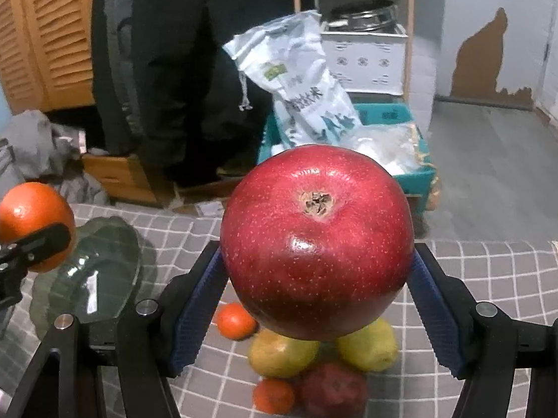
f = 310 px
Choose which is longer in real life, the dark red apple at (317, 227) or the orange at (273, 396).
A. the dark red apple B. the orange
A
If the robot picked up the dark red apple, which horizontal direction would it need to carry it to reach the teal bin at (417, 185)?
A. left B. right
B
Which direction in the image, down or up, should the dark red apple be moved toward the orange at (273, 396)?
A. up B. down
B
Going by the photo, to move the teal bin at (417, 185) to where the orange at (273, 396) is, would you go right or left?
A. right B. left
B
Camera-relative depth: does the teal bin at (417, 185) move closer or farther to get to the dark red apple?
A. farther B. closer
B
